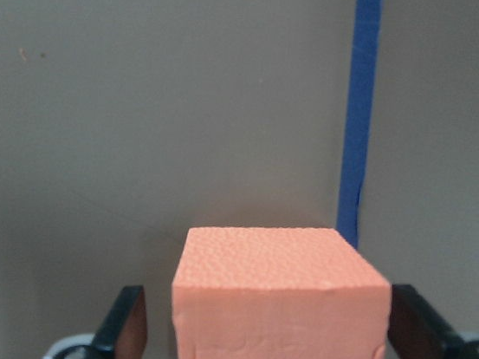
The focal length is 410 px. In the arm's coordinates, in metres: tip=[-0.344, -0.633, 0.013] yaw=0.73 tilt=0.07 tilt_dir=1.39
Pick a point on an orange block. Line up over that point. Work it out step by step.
Orange block: pixel (282, 309)
Where the gripper would land: (265, 297)
Gap right in the image ~ 0.000 m
Gap up in the image ~ 0.016 m (measured parallel to the ground, though from here the point appears below the landing spot)
Image right, in the arm's axes = (cos(yaw), sin(yaw)) = (cos(0.73), sin(0.73)) = (0.745, 0.667)
Image up, in the arm's axes = (-sin(yaw), cos(yaw)) = (-0.667, 0.745)
Move = gap right * image right + gap up * image up = 0.000 * (0.745, 0.667) + 0.016 * (-0.667, 0.745) = (-0.011, 0.012) m
Goal = tip + move = (-0.344, -0.633) + (-0.011, 0.012) = (-0.355, -0.621) m
Distance to move = sqrt((-0.011)**2 + 0.012**2) = 0.016 m
Lined up already (within 0.02 m)? 0.016 < 0.02, so yes
